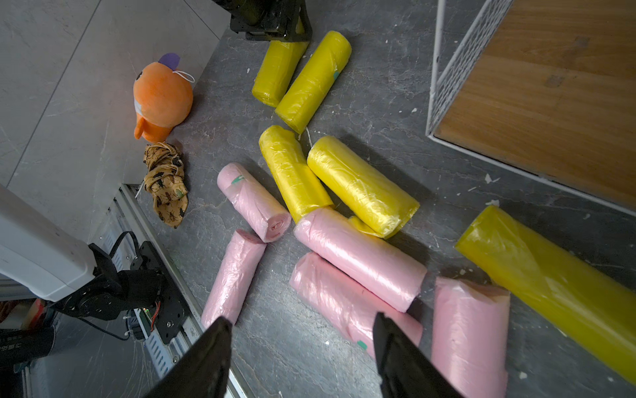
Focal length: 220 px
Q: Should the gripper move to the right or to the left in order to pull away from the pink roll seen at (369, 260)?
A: Left.
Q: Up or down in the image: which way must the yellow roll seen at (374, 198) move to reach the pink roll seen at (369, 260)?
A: Down.
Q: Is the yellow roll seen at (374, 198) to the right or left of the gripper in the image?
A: Right.
